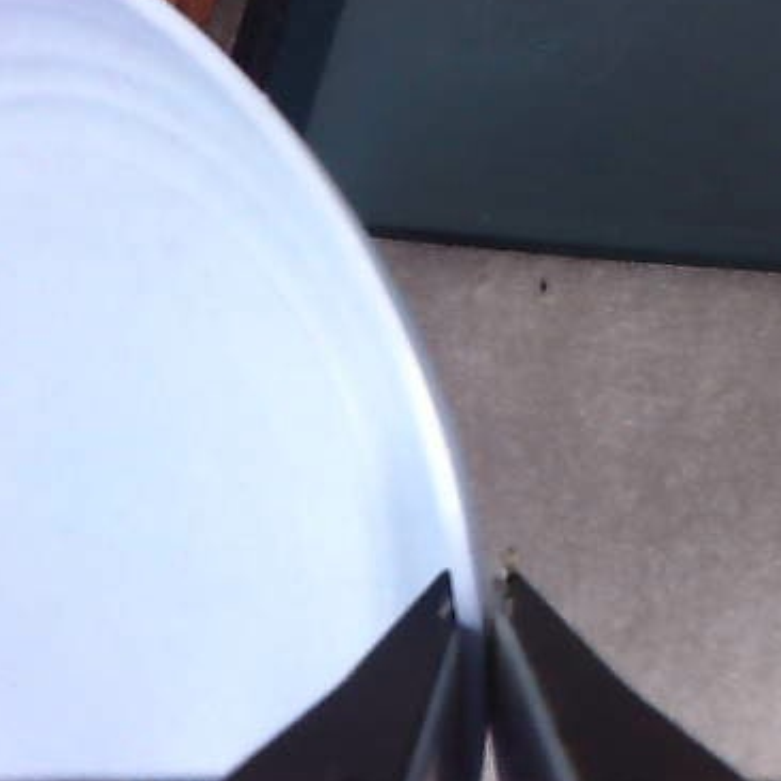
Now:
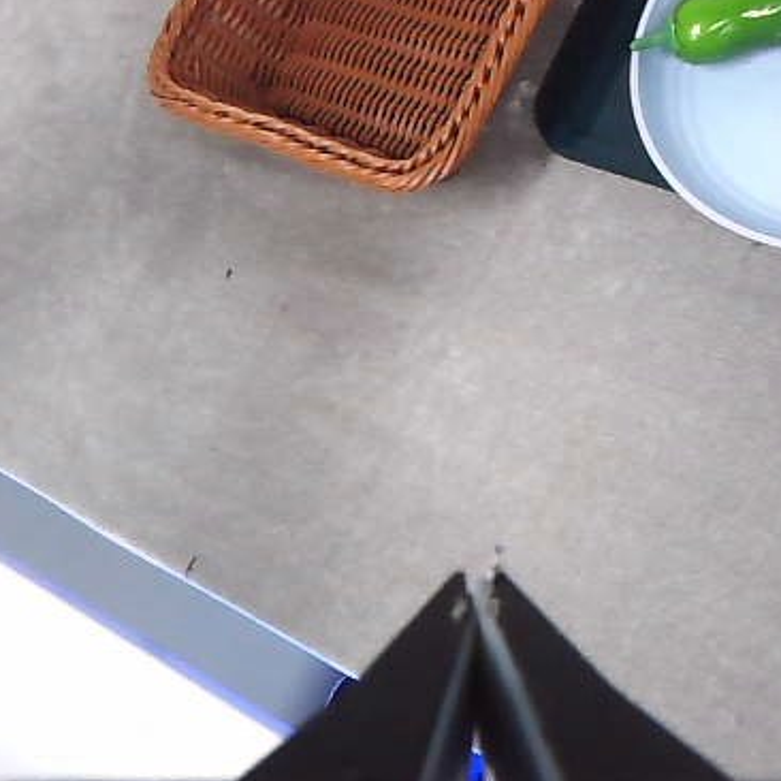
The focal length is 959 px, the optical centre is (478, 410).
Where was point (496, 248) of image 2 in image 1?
hidden
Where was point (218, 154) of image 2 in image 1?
out of view
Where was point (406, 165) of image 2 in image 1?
hidden
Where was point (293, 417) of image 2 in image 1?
out of view
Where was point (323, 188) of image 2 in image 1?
out of view
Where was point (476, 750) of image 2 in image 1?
on the gripper
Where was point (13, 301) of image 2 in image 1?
out of view
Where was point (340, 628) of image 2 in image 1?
out of view
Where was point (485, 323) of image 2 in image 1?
hidden
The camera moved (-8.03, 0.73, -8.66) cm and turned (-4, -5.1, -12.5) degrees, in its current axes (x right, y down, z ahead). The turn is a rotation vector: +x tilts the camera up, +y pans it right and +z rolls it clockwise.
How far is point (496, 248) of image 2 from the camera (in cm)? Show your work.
In image 1: hidden, so can't triangulate
Estimated depth ≈ 47.2 cm
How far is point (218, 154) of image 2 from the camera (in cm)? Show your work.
In image 1: out of view, so can't triangulate
Estimated depth ≈ 54.6 cm
